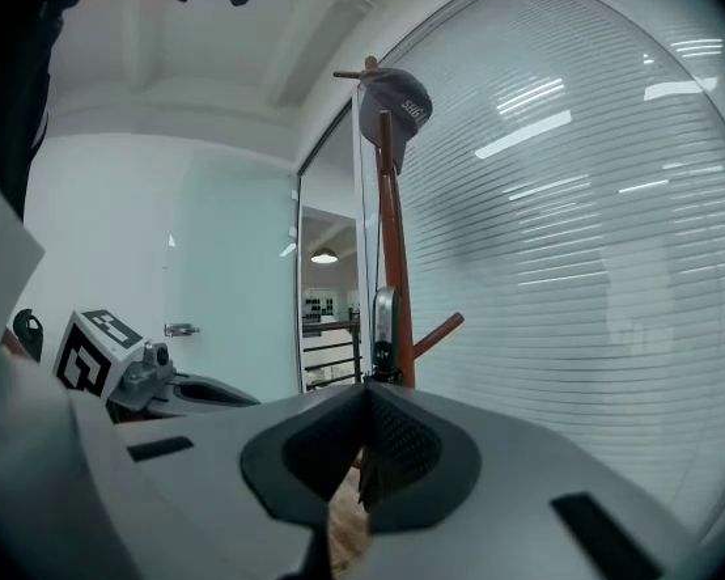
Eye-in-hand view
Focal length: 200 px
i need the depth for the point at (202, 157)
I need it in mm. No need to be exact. 1135 mm
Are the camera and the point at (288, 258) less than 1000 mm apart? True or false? False
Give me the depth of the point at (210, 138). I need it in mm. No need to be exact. 1165 mm
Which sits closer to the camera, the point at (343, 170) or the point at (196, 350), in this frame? The point at (196, 350)
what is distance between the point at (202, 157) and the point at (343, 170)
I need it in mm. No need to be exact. 1215 mm
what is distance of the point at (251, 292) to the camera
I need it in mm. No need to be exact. 1293 mm
